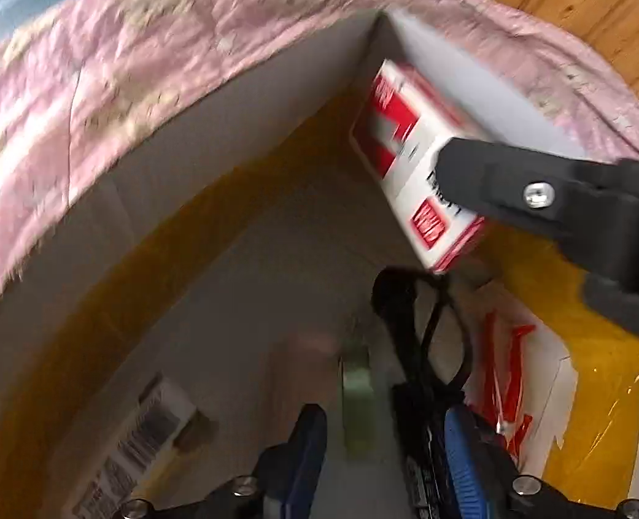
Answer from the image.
Prompt: Distance from camera to the spot at pixel (150, 455): does it exceed 0.07 meters? Write 1 for yes and 0 for no.
Response: 1

Prompt: Give an estimate of the distance between the barcode label at (135, 453) and the grey cardboard container at (263, 103). Measure in metres.
Response: 0.126 meters.

Prompt: how far is it the red-and-white staple box at (404, 145) to the spot at pixel (625, 416)
Measure in metres.
Response: 0.177 meters.

Prompt: I'd like the distance from the camera to the red-and-white staple box at (404, 145). Measure in metres.
Response: 0.119 meters.

Prompt: What's the spatial distance between the spot at pixel (153, 121) and the spot at pixel (212, 146) (metres)?
Response: 0.164 meters.

Prompt: camera to the grey cardboard container at (263, 103) distance pls
Measure in metres.
Response: 0.118 meters.

Prompt: Which of the spot at pixel (153, 121) or the barcode label at (135, 453) is the shorter distance from the camera?
Response: The barcode label at (135, 453).

